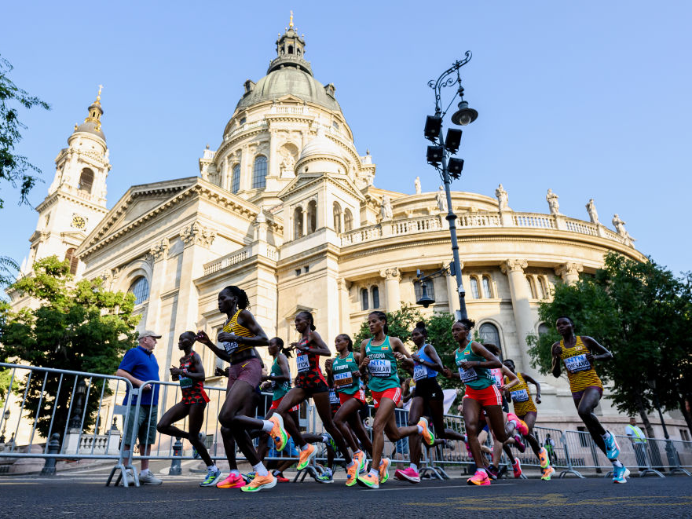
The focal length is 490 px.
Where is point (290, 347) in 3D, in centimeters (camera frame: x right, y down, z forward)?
(-79, 125, 691)

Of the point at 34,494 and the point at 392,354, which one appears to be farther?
the point at 392,354

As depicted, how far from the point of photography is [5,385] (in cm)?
2493

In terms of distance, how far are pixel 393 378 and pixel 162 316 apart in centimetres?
2611

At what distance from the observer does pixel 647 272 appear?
1813cm

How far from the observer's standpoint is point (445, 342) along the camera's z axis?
18013mm

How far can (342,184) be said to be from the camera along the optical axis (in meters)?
28.1

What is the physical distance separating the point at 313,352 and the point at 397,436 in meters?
1.43

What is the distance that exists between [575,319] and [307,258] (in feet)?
41.7

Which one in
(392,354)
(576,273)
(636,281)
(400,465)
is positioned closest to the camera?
(392,354)

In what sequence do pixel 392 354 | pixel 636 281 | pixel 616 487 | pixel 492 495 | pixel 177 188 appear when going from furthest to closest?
1. pixel 177 188
2. pixel 636 281
3. pixel 392 354
4. pixel 616 487
5. pixel 492 495

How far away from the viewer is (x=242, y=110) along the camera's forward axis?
4999 cm

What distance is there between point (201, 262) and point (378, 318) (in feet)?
80.6

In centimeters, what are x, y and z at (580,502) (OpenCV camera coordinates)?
(152, 158, 313)

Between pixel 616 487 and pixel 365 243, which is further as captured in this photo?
pixel 365 243

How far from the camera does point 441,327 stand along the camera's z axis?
18.0 meters

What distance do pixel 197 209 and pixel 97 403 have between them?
40.4 feet

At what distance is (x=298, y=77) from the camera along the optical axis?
178 feet

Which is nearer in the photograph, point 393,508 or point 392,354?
point 393,508

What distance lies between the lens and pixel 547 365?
1865 cm

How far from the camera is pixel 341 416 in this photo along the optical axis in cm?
583

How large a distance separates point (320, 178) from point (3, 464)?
1976cm

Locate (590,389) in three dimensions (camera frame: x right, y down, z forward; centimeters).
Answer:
(336, 178, 662)
